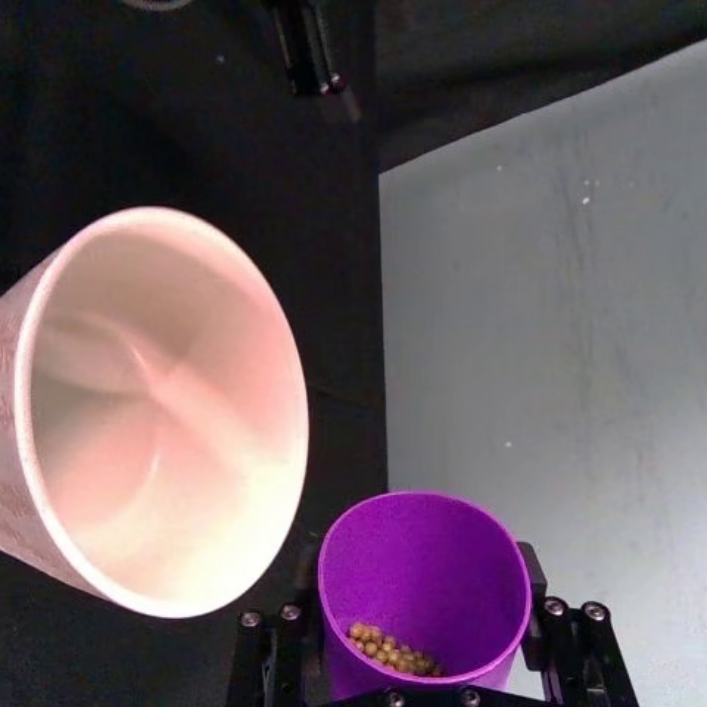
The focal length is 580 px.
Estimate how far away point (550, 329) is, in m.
0.769
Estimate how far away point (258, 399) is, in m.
0.256
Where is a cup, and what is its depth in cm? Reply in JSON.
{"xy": [117, 416], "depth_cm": 24.3}
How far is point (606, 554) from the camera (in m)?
0.678
